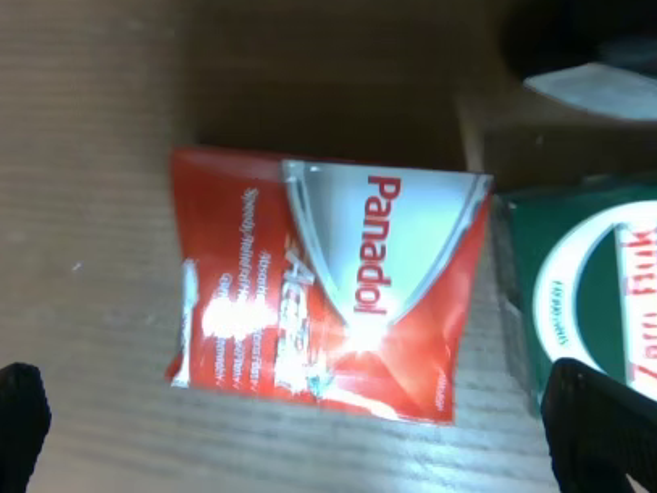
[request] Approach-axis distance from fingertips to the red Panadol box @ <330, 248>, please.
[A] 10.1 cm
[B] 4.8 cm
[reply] [B] 4.8 cm
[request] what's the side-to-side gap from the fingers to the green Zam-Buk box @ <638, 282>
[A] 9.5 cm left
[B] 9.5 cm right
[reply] [B] 9.5 cm right
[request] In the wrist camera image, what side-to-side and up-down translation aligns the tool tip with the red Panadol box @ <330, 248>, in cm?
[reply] 1.4 cm right and 0.1 cm up
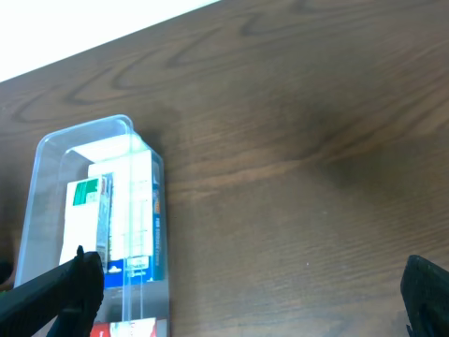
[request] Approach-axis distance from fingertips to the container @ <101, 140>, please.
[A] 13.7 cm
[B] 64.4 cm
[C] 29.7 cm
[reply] [C] 29.7 cm
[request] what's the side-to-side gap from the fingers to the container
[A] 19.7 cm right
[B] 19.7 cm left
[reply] [B] 19.7 cm left
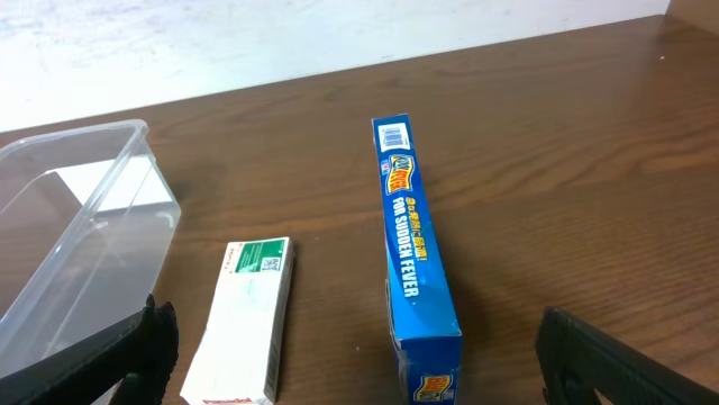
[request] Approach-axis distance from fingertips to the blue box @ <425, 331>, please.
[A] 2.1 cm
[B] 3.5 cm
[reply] [B] 3.5 cm
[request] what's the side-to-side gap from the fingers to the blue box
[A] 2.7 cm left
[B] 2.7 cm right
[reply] [B] 2.7 cm right
